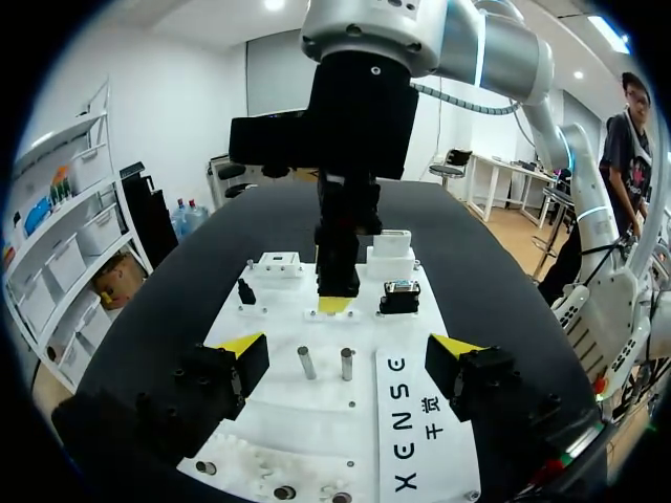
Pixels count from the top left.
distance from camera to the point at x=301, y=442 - 114 mm
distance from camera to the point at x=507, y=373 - 60 mm
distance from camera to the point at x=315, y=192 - 628 mm
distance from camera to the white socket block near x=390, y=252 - 263 mm
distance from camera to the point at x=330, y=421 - 130 mm
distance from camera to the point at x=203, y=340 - 196 mm
